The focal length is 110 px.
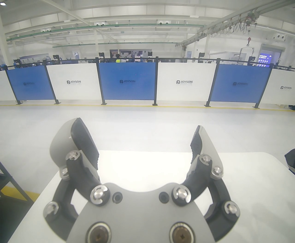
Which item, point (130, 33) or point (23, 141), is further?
point (130, 33)

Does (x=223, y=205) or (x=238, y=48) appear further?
(x=238, y=48)

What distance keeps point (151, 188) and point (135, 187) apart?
58 millimetres

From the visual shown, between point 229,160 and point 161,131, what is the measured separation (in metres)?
1.521

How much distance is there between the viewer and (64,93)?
317.6 centimetres

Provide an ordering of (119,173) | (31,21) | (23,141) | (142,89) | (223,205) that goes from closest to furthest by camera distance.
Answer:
(223,205) < (119,173) < (23,141) < (142,89) < (31,21)

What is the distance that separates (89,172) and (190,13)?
6057 millimetres

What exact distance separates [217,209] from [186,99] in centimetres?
331.6

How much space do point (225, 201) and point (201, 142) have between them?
0.045 metres

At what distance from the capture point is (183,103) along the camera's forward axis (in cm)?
318.5

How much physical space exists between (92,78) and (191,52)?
4421mm

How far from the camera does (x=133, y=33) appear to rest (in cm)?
462.3

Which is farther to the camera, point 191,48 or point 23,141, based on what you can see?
point 191,48

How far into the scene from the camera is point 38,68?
2.874m

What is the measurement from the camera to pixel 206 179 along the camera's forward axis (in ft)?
0.243

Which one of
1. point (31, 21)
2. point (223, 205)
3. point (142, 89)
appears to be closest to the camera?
point (223, 205)

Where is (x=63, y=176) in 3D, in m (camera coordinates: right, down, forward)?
(-0.057, 0.040, 0.076)

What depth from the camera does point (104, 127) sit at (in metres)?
2.118

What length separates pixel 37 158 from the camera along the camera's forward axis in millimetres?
1395

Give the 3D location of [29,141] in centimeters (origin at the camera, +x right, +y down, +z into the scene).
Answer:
(-187.4, 33.6, 170.0)

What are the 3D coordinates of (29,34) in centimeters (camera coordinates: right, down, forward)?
(-484.7, -368.9, 408.7)

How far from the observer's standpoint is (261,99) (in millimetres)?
2780

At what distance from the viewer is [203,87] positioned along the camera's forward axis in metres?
2.872
